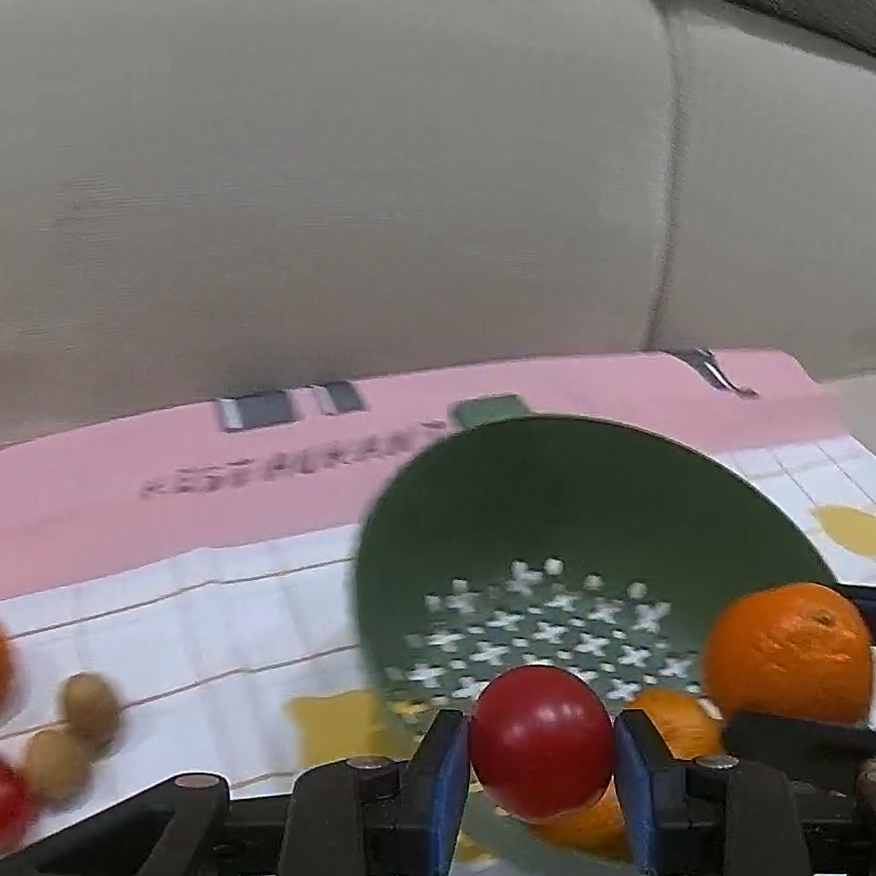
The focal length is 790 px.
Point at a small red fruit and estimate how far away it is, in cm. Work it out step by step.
Location: (543, 755)
Opposite edges: (518, 668), (562, 813)
Span in pixels = √((562 − 518)² + (813 − 668)²) = 152 px
Actual span ≈ 2.8 cm
Distance from the camera = focal length × actual span ÷ span in pixels = 790 × 2.8 ÷ 152 = 14.6 cm
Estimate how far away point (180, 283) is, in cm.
38.1
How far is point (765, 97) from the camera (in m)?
0.515
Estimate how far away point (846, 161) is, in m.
0.572
